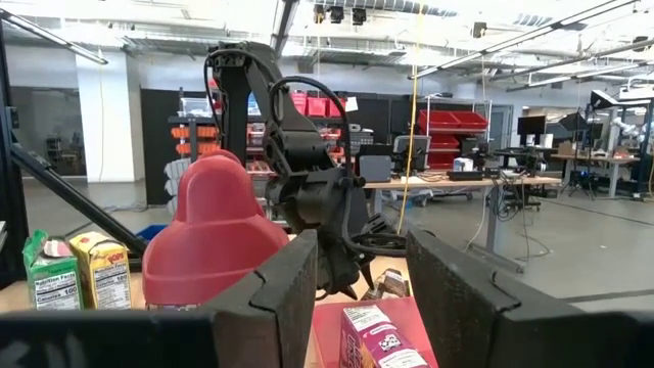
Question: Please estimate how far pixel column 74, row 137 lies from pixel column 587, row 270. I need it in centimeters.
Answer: 644.2 centimeters

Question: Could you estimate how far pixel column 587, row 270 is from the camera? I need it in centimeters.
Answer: 267.4 centimeters

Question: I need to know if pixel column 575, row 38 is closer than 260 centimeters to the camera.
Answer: No

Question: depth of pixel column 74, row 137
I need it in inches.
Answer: 190.5 inches

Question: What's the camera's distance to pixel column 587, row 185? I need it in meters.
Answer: 5.423 meters

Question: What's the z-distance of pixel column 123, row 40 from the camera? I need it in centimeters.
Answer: 476.7 centimeters

